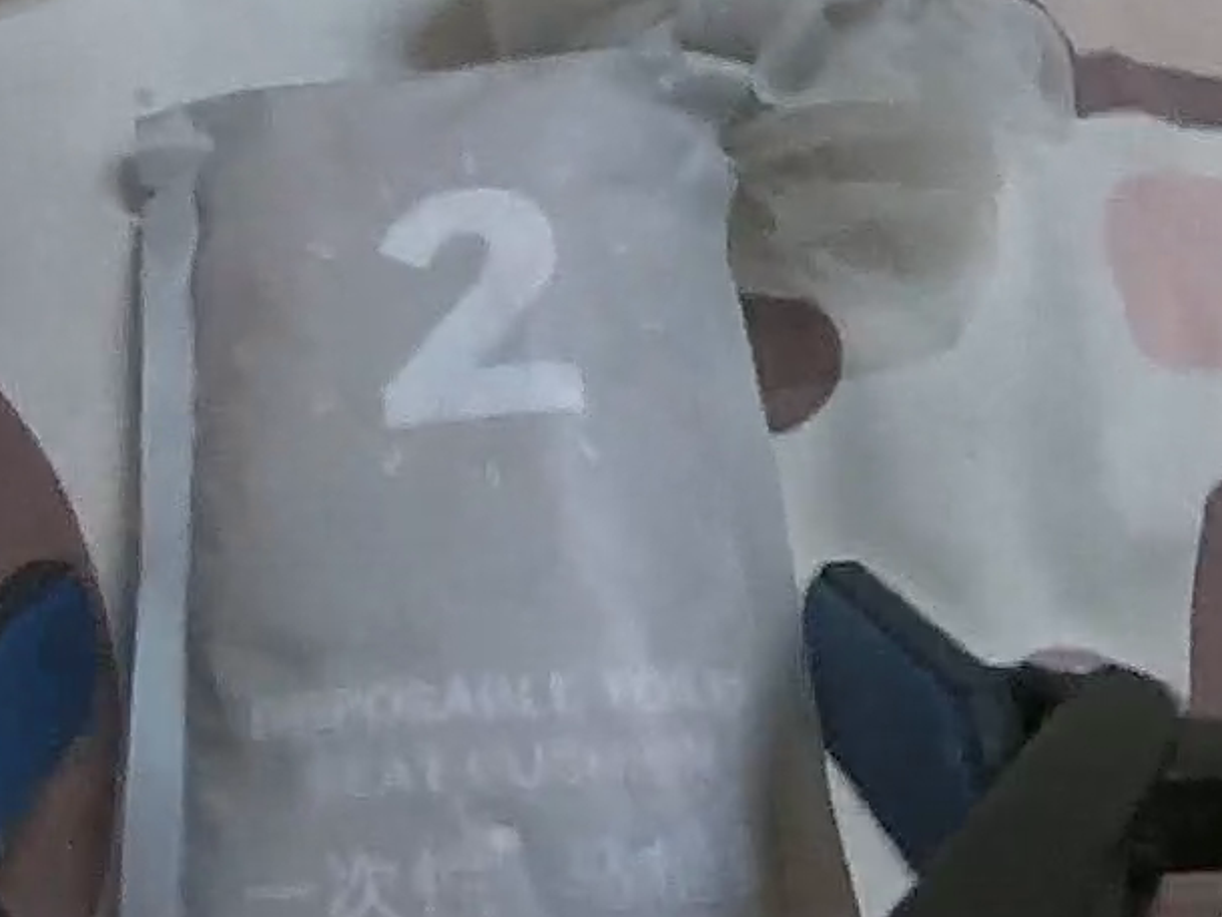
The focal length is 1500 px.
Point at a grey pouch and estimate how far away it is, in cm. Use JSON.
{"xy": [468, 693], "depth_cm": 13.0}
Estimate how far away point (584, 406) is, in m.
0.145
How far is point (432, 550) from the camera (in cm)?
13.7
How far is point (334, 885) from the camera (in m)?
0.122
